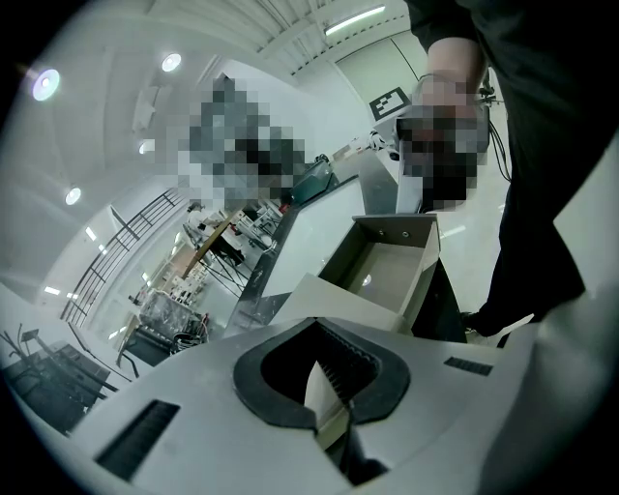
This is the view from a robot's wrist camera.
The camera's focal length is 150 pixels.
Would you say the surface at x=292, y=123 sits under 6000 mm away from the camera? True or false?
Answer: True.
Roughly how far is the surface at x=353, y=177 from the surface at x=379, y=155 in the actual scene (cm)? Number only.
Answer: 328.6
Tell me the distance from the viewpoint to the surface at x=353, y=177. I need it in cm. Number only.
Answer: 50.8
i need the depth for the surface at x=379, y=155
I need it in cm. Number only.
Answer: 283.8
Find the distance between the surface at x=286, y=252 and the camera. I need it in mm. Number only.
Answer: 452
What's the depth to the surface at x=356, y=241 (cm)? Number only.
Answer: 20.1
